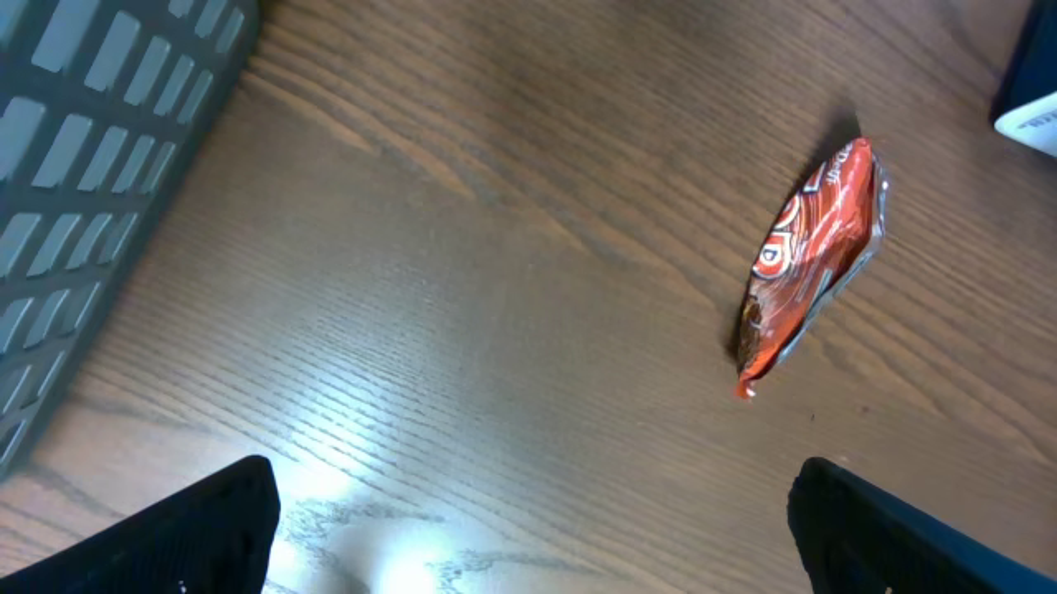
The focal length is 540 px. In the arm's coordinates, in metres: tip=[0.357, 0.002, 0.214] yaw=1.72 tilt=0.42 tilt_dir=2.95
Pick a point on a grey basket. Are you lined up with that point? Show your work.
Grey basket: pixel (119, 66)
Going straight down, the gripper lands at: (473, 329)
Offset right in the image ≈ -0.126 m
Offset up in the image ≈ 0.105 m
Image right, in the arm's axes = (cos(yaw), sin(yaw)) = (cos(1.72), sin(1.72)) = (-0.149, 0.989)
Image up, in the arm's axes = (-sin(yaw), cos(yaw)) = (-0.989, -0.149)
Move = offset right × image right + offset up × image up = -0.126 × (-0.149, 0.989) + 0.105 × (-0.989, -0.149) = (-0.085, -0.140) m
Target = tip + move = (0.357, 0.002) + (-0.085, -0.140) = (0.272, -0.138) m
Distance to move = √((-0.085)² + (-0.140)²) = 0.164 m
Lined up (within 0.02 m)? 0.164 ≥ 0.02, so no
